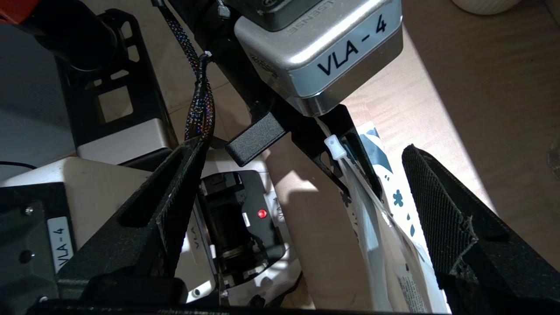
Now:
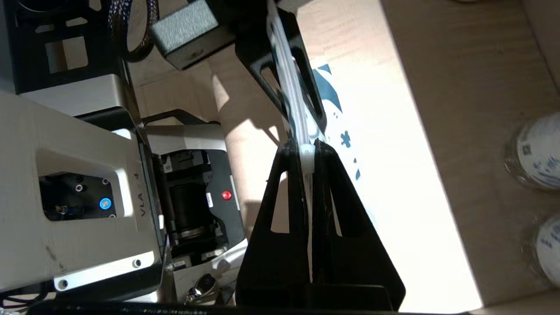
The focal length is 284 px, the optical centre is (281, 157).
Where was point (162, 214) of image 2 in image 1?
[212, 244]
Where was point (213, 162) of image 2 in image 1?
[245, 182]
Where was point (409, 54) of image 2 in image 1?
[438, 73]
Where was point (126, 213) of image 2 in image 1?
[184, 248]
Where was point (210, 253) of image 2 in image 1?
[251, 270]
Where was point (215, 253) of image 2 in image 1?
[256, 270]
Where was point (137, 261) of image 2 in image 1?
[196, 291]
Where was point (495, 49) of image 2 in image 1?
[525, 57]
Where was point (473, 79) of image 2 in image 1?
[506, 90]
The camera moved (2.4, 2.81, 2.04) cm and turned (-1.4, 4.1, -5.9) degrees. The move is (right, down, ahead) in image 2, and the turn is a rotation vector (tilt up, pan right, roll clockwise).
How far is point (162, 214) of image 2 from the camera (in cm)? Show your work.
Match in image 1: (212, 244)
Lens distortion: small
Without the rotation = (212, 244) rotated by (1.4, -4.1, 5.9) degrees = (182, 230)
Parallax in x = 182 − 162 = 20 px
Pixels from centre = 182 − 281 = -99 px
Depth = (focal length × move right − pixels from centre × move ahead) ÷ parallax = (284 × 2.4 − (-99) × 2.04) ÷ 20 = (681.6 − (-201.96)) ÷ 20 = 883.56 ÷ 20 = 44.2 cm
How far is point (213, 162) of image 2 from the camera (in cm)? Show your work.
Match in image 1: (245, 182)
Lens distortion: small
Without the rotation = (245, 182) rotated by (1.4, -4.1, 5.9) degrees = (222, 170)
Parallax in x = 222 − 213 = 9 px, too small to triangulate
Depth by eye ≈ 86.2 cm
